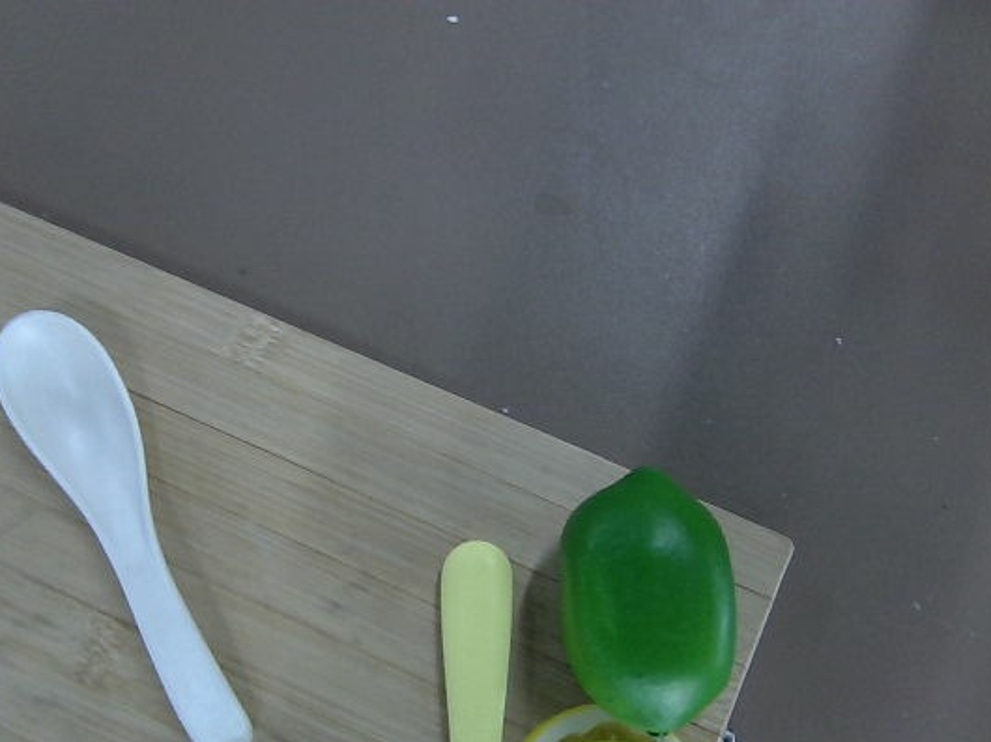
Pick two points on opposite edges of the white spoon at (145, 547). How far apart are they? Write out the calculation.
Real size ≈ 14.8 cm
Endpoints: (21, 316), (250, 741)
Size in pixels = √((250 - 21)² + (741 - 316)²) = 483 px
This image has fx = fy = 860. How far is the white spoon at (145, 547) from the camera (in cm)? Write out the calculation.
Distance from the camera = focal length · real size / size in pixels = 860 · 14.8 / 483 = 26.4 cm
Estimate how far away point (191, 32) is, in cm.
32.2
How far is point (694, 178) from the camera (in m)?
0.310
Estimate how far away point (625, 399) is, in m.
0.297
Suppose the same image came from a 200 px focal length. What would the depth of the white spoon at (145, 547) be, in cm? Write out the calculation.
Distance from the camera = focal length · real size / size in pixels = 200 · 14.8 / 483 = 6.1 cm
